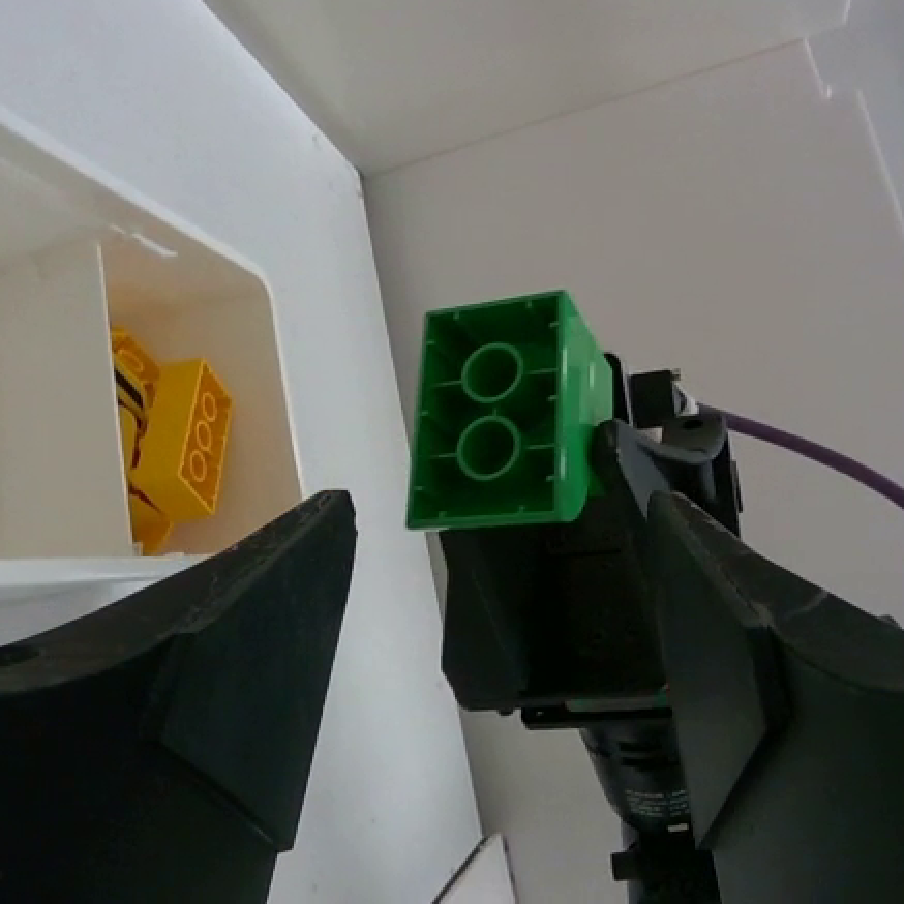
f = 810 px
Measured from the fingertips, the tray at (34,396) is 243 mm away.
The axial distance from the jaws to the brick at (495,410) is 21 mm.
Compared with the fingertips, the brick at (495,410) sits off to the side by 3 mm left.
